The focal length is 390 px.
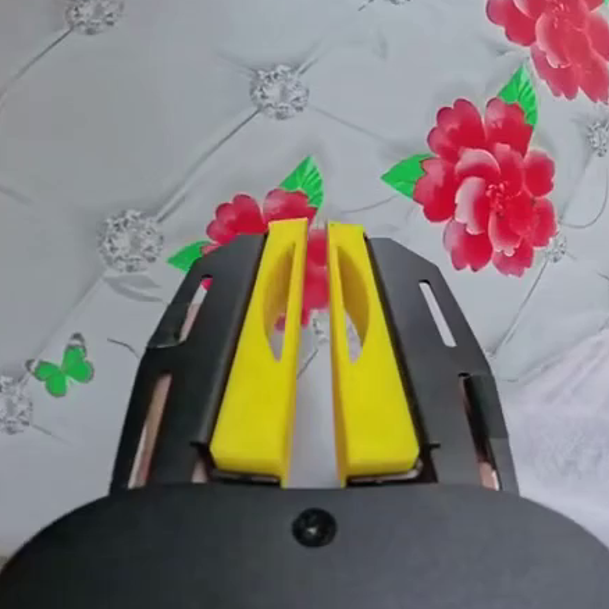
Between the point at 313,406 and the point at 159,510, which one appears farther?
the point at 313,406

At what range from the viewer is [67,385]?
177mm

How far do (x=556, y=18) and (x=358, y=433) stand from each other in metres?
0.346

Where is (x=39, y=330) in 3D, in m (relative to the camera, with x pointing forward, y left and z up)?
(0.170, 0.129, -0.018)

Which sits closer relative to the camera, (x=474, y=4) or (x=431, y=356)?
(x=431, y=356)

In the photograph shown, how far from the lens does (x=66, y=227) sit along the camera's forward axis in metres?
0.166

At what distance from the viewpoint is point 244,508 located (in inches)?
2.20

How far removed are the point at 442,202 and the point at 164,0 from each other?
0.192 m

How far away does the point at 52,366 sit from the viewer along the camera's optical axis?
17.4 cm

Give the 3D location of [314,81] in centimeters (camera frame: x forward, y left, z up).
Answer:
(18.3, -0.5, 11.6)

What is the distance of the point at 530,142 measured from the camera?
225 mm

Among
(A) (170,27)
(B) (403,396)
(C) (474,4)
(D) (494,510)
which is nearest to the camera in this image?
(D) (494,510)

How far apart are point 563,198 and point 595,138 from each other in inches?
2.84

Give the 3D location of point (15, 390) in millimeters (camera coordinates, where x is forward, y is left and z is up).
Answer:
(169, 145, -50)

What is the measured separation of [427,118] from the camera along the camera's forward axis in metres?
0.203

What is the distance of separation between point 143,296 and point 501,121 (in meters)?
0.238

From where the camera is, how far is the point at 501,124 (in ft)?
0.711

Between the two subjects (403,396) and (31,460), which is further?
(31,460)

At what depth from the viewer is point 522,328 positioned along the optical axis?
0.793ft

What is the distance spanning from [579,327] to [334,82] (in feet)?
0.830

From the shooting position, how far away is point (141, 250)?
0.177m

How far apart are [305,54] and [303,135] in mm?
46

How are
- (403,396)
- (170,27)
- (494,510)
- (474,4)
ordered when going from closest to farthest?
(494,510) < (403,396) < (170,27) < (474,4)
